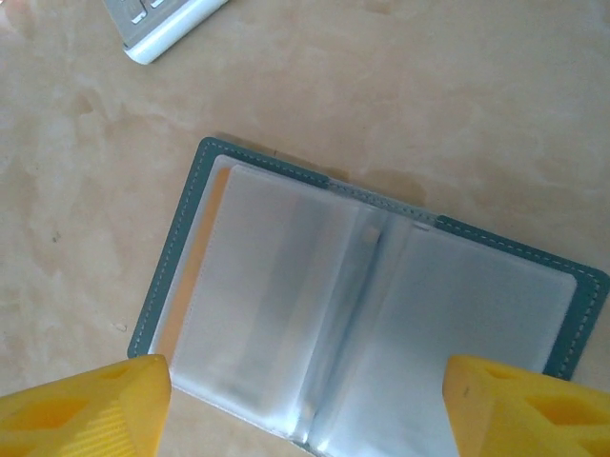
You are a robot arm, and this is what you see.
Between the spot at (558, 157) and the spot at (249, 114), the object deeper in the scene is the spot at (249, 114).
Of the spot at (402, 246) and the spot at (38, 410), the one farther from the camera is the spot at (402, 246).
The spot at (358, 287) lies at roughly 13.6 centimeters from the camera.
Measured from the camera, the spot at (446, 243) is 13.2 centimeters away.
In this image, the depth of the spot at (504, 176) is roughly 13.5 centimeters.
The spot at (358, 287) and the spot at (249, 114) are 8.6 centimeters apart.
